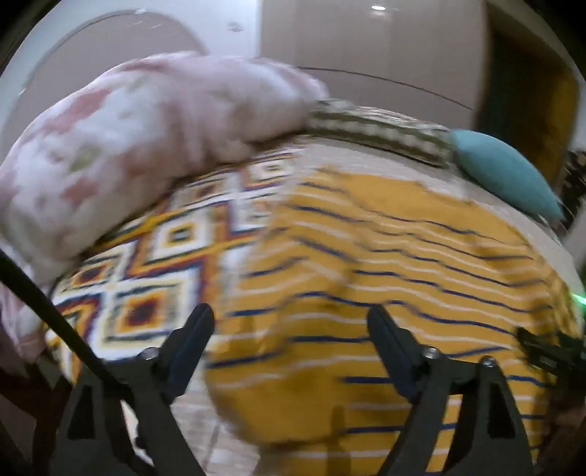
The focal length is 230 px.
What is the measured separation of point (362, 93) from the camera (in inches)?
63.59

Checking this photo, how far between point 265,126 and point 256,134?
2.8cm

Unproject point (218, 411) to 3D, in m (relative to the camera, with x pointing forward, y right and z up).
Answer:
(0.129, -0.054, -0.124)

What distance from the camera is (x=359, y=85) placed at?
1574 millimetres

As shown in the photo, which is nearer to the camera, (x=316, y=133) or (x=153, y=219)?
(x=153, y=219)

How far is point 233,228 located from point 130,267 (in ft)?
0.47

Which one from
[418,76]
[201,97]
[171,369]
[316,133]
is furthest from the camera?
[418,76]

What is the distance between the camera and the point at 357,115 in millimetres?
513

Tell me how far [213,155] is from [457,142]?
60.5cm

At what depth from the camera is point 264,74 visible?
14.83 inches

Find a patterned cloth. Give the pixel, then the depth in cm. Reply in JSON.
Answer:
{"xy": [161, 256], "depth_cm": 24.3}

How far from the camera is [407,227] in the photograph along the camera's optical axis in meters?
0.27

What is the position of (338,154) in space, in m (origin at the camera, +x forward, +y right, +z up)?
(0.515, 0.117, 0.225)

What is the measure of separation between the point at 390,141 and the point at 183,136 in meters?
0.48

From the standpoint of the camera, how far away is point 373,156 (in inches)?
20.65

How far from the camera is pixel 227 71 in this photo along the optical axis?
0.30 m

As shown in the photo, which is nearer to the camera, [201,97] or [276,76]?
[201,97]

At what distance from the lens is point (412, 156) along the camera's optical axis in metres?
0.50
